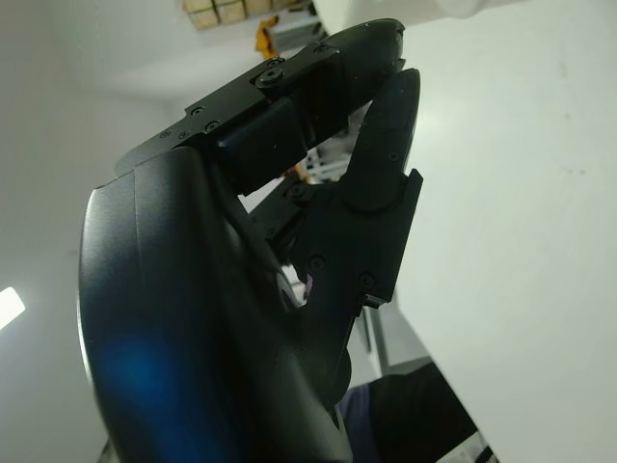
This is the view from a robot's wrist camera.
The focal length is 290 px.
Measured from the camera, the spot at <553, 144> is 0.216 metres away.
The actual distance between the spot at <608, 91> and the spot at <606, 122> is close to 0.019 metres.
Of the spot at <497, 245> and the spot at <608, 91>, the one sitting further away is the spot at <497, 245>.
